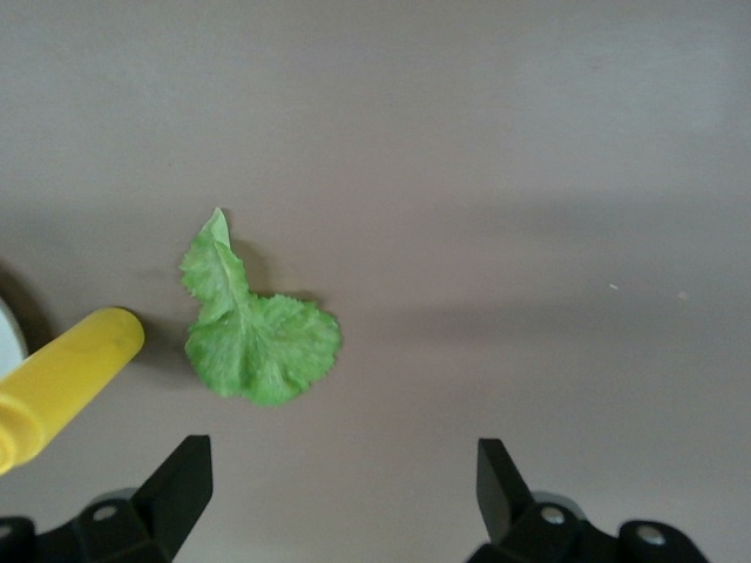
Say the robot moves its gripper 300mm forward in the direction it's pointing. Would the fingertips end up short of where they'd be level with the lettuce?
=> No
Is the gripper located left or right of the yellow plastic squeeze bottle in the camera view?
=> Right
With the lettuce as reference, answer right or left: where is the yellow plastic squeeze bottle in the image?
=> Left
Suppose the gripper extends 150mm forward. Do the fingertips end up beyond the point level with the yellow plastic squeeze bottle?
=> Yes
